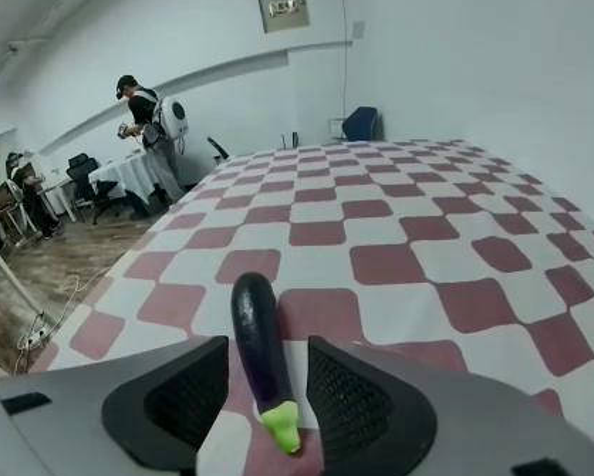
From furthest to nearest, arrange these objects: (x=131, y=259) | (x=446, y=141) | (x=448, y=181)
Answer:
(x=446, y=141), (x=448, y=181), (x=131, y=259)

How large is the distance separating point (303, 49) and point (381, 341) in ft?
8.233

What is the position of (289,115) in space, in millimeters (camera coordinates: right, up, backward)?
(-62, 1361, -2187)

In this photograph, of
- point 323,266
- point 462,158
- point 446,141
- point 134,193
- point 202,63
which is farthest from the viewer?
point 134,193

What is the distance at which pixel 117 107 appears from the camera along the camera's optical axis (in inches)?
78.77

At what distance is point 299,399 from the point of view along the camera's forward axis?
136 millimetres

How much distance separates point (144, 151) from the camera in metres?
2.010

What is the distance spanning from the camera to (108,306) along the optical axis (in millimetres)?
226

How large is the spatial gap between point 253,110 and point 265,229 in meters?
2.334

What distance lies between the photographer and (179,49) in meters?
1.645

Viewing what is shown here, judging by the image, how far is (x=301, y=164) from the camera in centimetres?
62.6

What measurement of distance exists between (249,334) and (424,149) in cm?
78.0

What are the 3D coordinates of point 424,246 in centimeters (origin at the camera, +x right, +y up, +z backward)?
(17.4, -1.2, -27.6)

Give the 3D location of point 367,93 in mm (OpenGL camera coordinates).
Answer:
(703, 1370, -1790)

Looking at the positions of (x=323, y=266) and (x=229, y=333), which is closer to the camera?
(x=229, y=333)

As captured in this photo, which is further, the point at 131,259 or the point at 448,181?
the point at 448,181

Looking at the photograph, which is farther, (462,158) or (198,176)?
(198,176)

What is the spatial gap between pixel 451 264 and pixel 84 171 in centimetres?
403.2

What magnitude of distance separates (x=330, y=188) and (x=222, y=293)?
0.322 m

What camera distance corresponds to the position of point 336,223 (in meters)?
0.342

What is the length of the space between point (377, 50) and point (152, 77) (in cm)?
240.4

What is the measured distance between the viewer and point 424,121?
3.370ft

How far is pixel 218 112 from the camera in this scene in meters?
2.160
